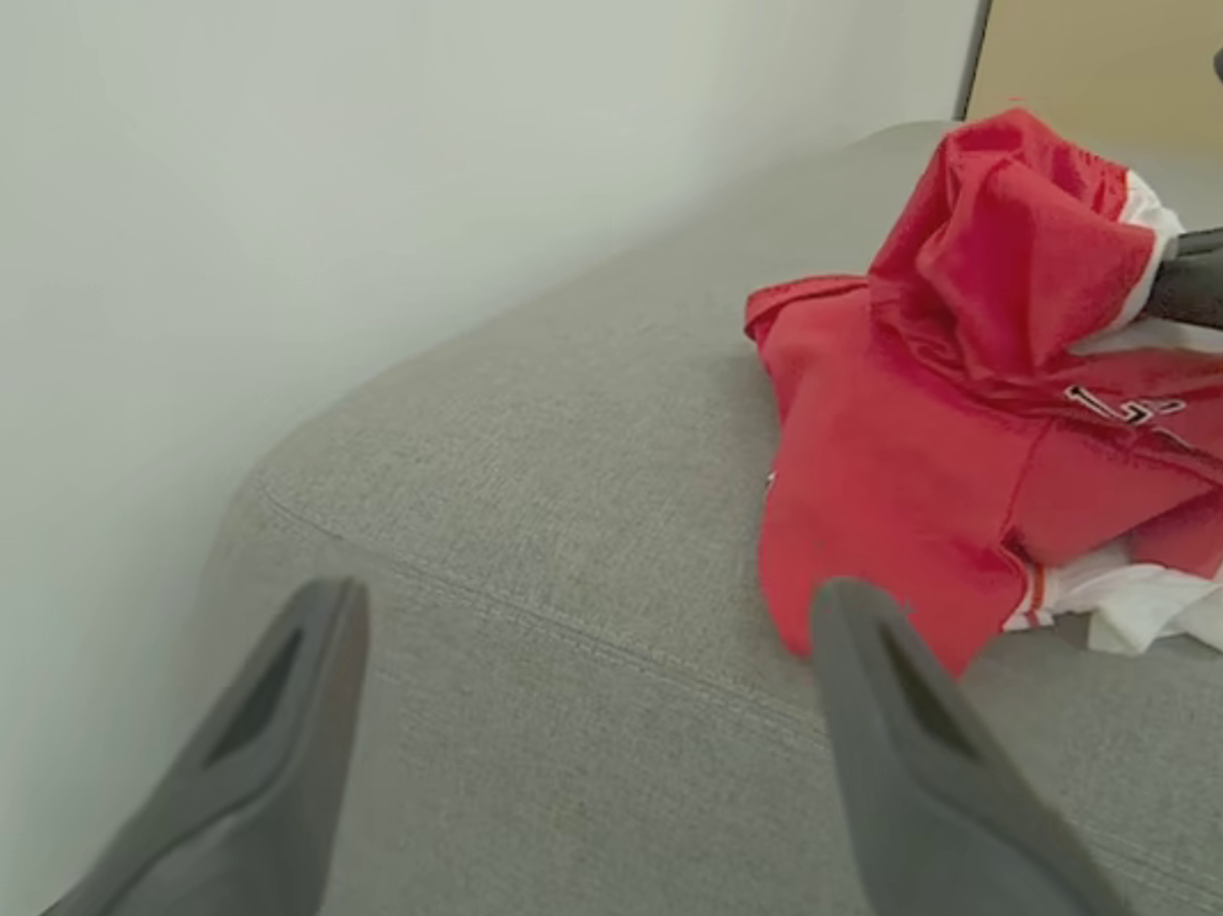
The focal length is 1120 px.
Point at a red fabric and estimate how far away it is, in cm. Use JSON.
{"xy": [983, 454], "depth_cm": 35.5}
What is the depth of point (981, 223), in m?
0.353
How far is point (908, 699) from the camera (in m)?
0.088
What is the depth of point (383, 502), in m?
0.454
